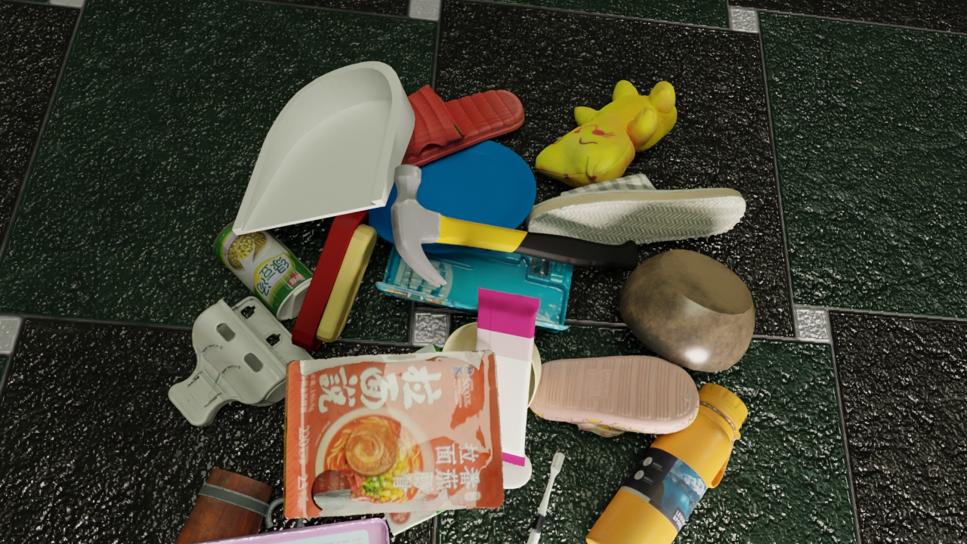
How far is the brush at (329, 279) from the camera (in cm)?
79.7
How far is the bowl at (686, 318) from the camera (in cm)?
82.4
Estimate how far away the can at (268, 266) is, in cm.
82.5
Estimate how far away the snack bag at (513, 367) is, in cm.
75.3
